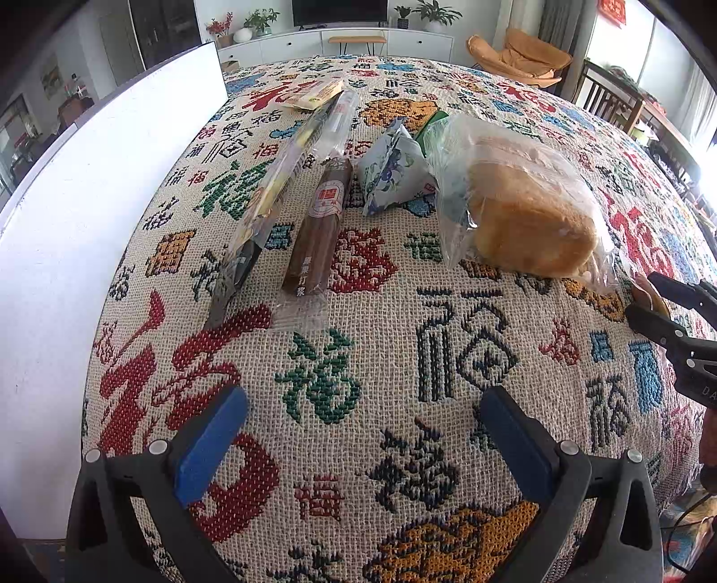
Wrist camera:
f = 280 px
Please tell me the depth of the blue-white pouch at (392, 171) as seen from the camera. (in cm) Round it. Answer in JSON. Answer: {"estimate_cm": 13}
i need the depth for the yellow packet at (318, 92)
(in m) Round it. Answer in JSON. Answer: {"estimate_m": 0.22}
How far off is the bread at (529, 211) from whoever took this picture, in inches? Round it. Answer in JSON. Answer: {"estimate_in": 4}
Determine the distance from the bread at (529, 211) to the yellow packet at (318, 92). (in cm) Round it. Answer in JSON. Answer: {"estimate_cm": 25}
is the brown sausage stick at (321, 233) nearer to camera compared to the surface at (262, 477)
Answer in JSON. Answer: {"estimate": false}
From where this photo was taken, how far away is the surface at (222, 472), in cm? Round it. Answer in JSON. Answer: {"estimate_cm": 9}
